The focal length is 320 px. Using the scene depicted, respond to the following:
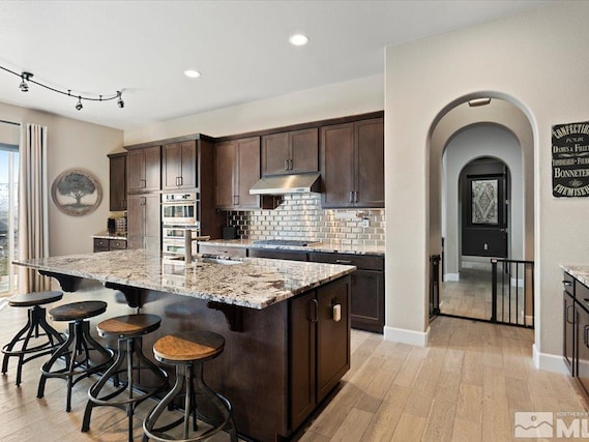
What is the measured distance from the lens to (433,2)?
266 centimetres

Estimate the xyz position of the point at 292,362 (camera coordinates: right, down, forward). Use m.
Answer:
(-0.01, 0.76, 1.72)

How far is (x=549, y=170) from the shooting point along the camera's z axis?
2.69 m

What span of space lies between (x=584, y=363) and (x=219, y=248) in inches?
155

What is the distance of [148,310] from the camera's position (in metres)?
2.23

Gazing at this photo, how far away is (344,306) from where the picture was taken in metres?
2.37

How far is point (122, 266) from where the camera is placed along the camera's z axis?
2.33 m

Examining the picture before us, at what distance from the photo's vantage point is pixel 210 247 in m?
4.73

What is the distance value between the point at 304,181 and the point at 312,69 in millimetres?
1369

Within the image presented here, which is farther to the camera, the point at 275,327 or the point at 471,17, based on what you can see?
the point at 471,17

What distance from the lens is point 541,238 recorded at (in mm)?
2718

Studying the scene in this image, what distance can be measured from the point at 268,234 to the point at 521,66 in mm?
3587

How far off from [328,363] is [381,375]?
698 millimetres

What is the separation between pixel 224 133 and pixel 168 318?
13.0 ft

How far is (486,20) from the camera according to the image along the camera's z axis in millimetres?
2890

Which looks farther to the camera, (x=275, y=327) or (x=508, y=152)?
(x=508, y=152)

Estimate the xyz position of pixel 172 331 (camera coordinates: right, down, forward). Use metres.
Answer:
(-0.81, 0.74, 2.13)

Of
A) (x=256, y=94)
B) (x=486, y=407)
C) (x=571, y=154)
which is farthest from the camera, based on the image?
(x=256, y=94)

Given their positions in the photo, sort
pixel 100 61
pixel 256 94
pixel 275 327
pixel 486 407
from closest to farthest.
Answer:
pixel 275 327 < pixel 486 407 < pixel 100 61 < pixel 256 94

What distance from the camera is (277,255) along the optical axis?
4025mm

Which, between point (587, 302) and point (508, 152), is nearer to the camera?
point (587, 302)

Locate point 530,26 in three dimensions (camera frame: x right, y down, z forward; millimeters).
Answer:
(2007, -1656, 2757)

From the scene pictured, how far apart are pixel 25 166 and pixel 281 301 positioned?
559cm
